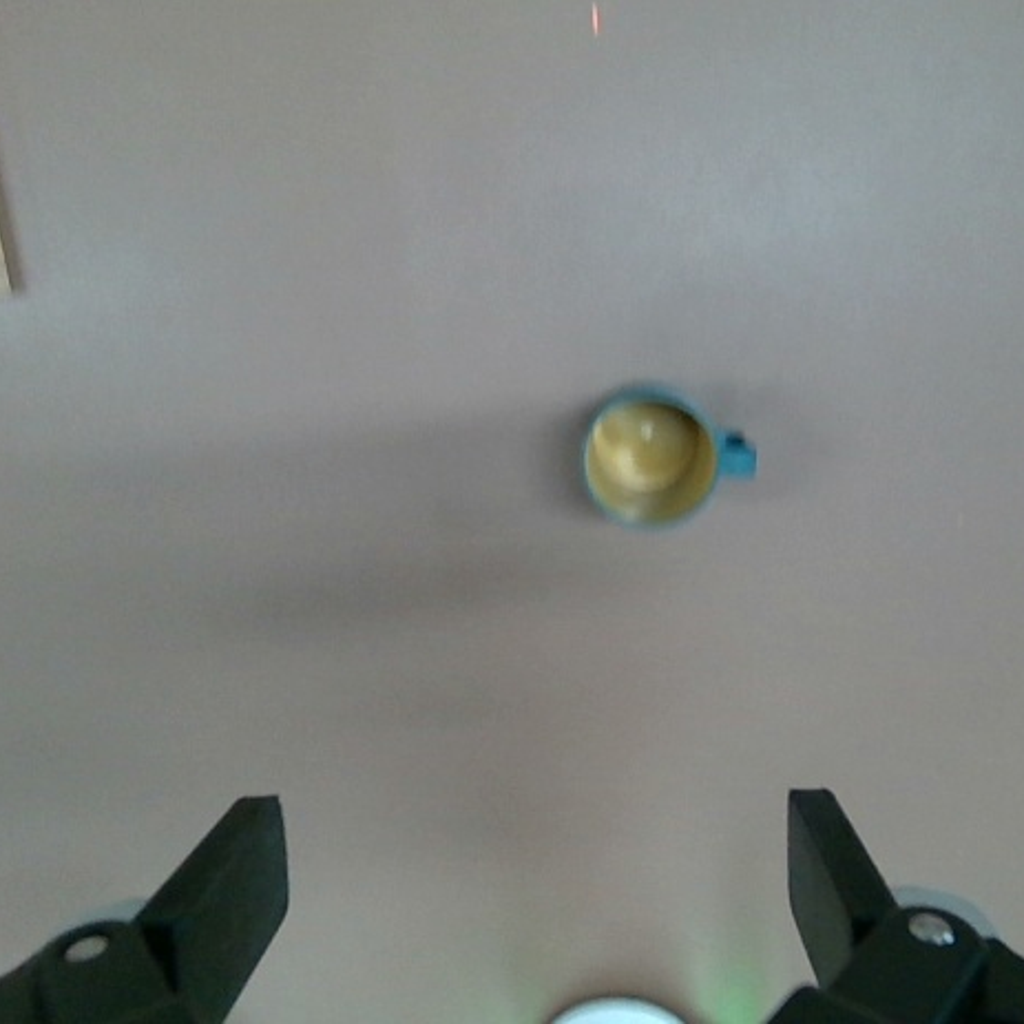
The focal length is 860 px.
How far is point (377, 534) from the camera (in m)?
0.615
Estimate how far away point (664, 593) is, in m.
0.617
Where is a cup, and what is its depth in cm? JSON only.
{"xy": [655, 454], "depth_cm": 58.3}
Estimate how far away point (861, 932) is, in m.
0.113
